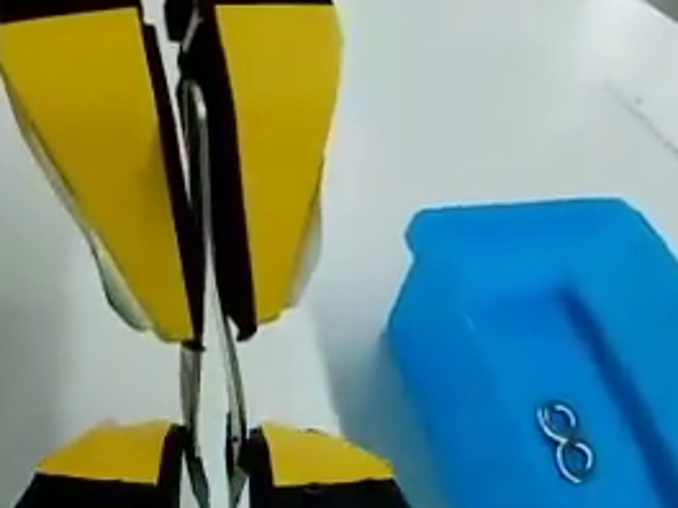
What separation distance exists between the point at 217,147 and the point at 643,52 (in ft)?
2.473

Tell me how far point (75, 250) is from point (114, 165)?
0.158 m

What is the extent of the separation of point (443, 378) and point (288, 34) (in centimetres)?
12.7

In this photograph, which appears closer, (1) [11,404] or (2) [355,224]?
(1) [11,404]

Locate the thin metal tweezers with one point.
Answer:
(196, 378)

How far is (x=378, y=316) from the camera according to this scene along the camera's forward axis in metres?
0.218

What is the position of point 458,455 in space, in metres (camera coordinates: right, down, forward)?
(0.040, 0.064, 0.163)

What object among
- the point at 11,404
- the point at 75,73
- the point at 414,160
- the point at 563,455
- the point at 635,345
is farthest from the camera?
the point at 414,160

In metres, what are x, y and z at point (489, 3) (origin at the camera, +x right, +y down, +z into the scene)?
(0.194, -0.290, 0.593)

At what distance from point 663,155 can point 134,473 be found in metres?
0.462

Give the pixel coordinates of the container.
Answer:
(676, 404)

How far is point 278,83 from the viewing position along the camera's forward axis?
0.247 ft

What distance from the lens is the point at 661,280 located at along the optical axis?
205 millimetres

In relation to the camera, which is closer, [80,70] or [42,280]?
[80,70]

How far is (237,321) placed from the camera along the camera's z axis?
0.077m

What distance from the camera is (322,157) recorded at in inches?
3.05

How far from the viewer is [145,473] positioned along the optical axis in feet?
0.271

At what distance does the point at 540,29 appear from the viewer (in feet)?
1.861

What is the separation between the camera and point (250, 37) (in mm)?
74
